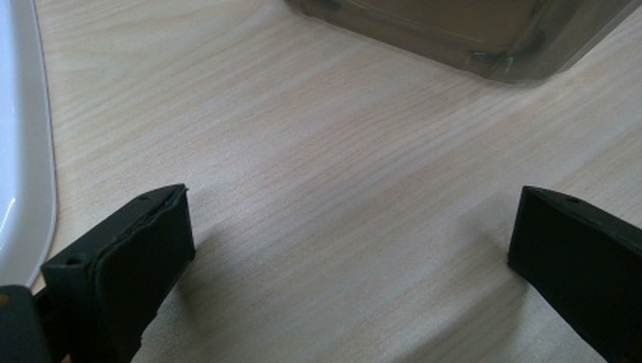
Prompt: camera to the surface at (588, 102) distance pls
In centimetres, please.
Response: 12.2 centimetres

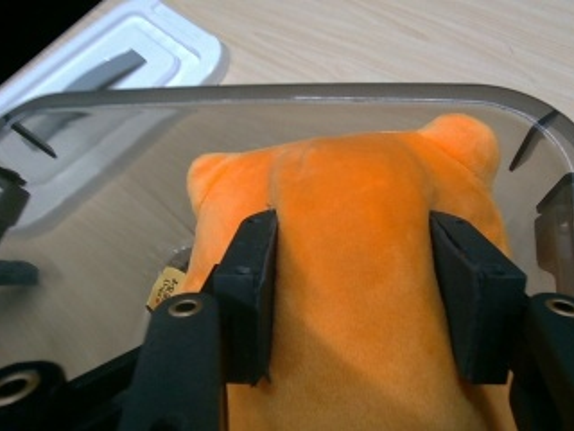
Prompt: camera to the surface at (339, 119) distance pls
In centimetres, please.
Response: 13.6 centimetres

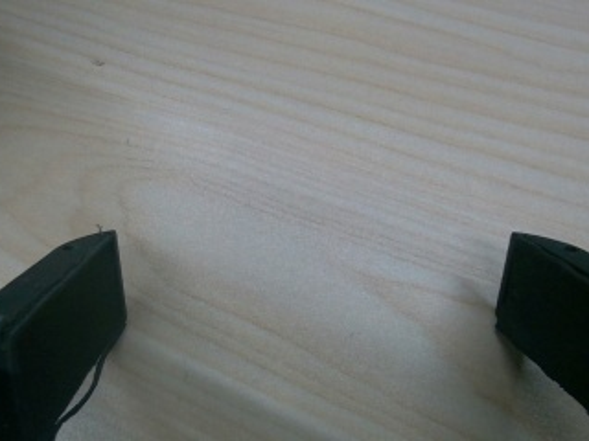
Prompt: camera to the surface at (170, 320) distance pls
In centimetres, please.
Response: 9.7 centimetres

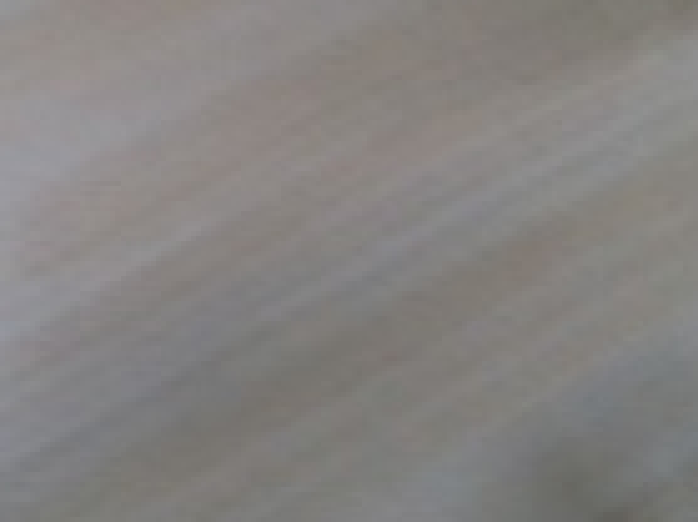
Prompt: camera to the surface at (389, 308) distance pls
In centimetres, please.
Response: 11.8 centimetres

